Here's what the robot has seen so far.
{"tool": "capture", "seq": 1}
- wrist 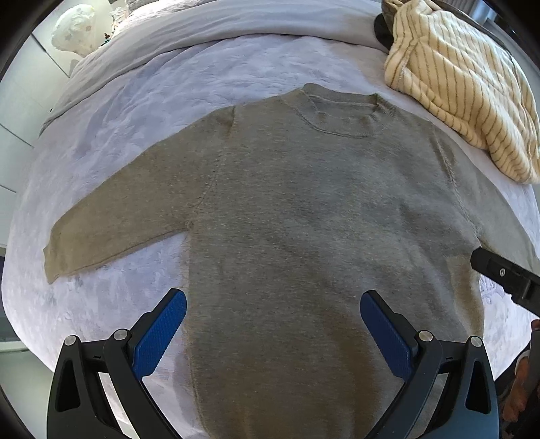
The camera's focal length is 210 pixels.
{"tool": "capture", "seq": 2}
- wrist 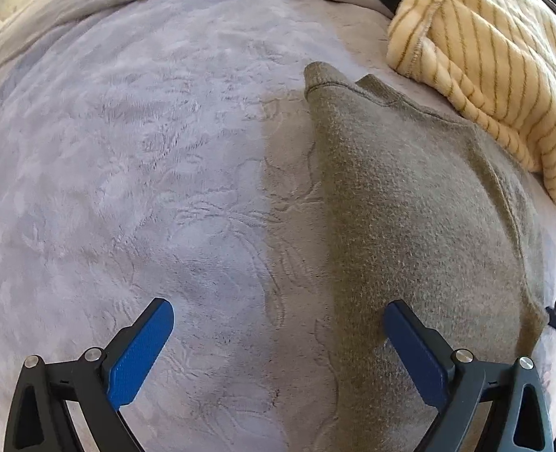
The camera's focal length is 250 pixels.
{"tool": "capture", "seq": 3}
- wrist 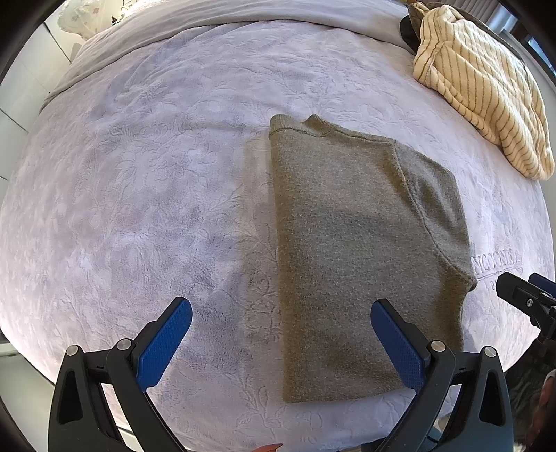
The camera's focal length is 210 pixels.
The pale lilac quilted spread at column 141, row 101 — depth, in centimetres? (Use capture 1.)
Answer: 29.8
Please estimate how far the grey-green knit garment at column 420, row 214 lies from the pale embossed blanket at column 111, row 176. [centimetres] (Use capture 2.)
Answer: 20.0
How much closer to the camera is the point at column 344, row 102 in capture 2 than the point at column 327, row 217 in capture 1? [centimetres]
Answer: 7.4
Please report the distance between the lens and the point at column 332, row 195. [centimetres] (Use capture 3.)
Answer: 18.6
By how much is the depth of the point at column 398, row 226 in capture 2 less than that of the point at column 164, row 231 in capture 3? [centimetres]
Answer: 8.4
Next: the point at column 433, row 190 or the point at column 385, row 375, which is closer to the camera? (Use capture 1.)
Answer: point at column 385, row 375
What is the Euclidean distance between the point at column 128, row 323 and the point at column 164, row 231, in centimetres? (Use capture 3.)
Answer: 10.9
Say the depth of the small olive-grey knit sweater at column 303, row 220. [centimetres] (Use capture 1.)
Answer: 23.3
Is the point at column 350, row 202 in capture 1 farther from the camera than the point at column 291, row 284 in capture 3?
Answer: yes
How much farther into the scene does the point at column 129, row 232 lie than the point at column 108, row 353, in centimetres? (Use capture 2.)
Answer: 7.7
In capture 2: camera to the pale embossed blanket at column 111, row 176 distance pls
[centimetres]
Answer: 14.7
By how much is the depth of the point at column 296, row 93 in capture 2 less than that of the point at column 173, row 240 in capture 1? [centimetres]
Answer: 6.5
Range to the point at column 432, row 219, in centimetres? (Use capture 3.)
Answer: 18.8
